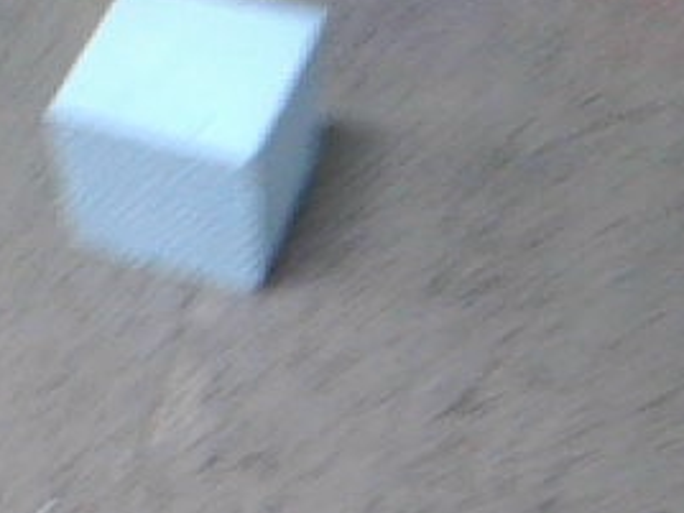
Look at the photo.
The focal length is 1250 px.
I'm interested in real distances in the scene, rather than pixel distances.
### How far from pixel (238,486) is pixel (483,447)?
2.7 in

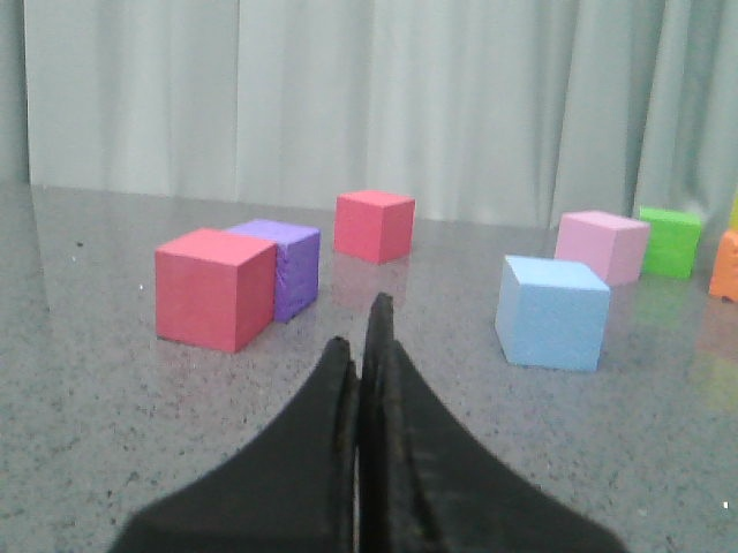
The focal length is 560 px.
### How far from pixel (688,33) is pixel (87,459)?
31.0 in

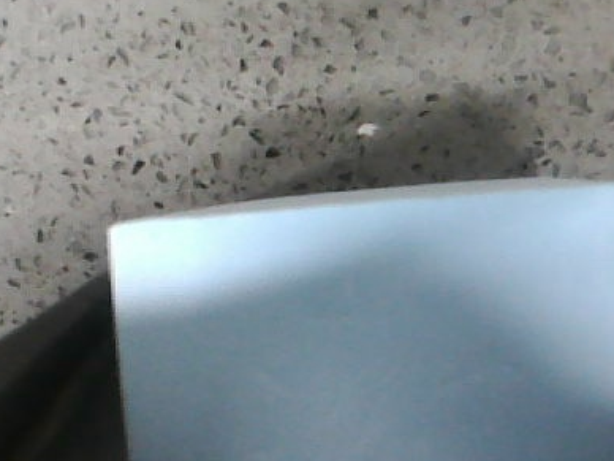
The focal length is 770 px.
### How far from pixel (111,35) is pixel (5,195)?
1.4 in

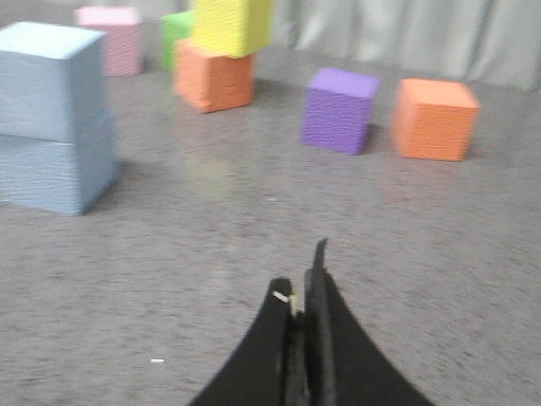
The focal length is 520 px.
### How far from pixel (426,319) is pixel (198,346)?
5.6 in

